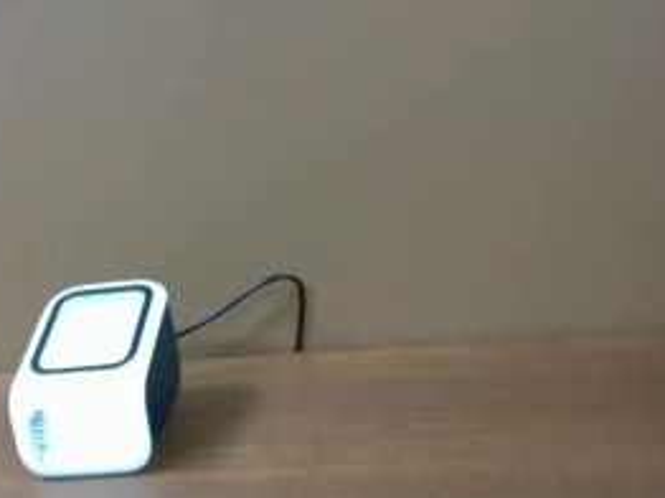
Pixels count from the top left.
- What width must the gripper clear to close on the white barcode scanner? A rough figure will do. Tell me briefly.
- Looks like 103 mm.
